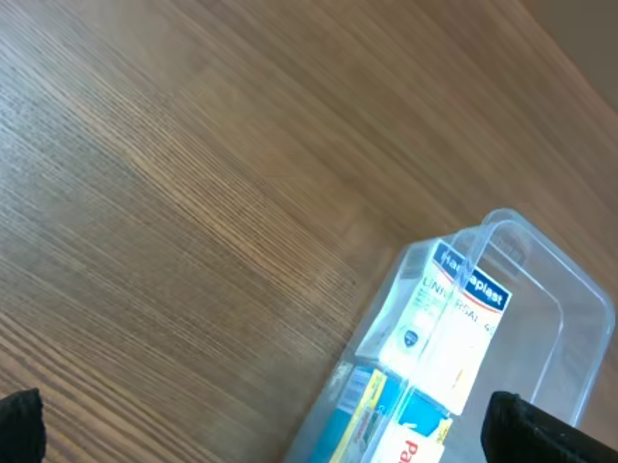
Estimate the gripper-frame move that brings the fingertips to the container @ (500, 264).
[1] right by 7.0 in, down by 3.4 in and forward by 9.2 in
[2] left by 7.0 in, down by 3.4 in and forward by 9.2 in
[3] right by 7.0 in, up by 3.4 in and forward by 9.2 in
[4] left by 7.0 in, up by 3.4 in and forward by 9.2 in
1
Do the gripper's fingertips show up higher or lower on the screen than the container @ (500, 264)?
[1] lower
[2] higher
1
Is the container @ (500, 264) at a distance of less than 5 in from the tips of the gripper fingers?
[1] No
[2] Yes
1
